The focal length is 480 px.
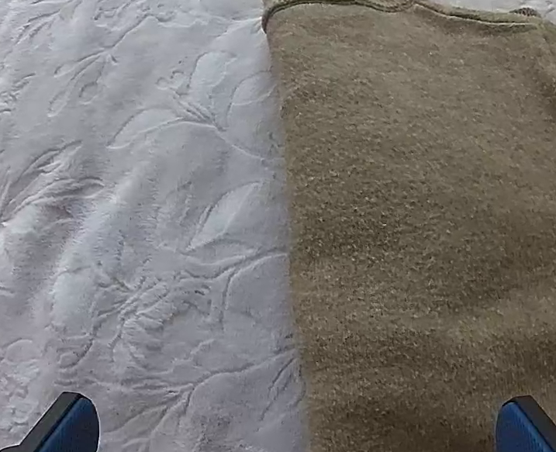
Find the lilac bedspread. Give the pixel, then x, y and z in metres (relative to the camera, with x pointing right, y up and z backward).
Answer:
[56, 134], at (-0.142, 0.060, -0.281)

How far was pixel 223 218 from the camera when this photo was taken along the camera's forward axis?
0.856 ft

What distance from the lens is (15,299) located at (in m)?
0.250

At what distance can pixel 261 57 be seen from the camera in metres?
0.291

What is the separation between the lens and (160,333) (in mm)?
242

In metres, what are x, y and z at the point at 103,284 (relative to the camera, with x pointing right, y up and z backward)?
(-0.096, -0.031, -0.251)

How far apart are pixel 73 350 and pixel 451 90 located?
0.251 meters

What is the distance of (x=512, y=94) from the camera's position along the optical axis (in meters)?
0.239

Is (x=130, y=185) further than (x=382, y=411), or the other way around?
(x=130, y=185)

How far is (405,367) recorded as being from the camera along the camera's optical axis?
19.8 centimetres

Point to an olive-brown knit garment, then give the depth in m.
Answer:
(476, 241), 0.214 m

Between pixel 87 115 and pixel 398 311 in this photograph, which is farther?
pixel 87 115

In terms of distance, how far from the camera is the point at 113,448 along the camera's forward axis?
22.6 cm

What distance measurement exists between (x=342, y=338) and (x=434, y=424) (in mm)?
57

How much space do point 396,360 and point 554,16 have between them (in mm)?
288

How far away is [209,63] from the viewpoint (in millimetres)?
292

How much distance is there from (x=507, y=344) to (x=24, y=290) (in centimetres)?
26.2

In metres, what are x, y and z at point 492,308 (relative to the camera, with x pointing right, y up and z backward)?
(0.100, -0.037, -0.205)
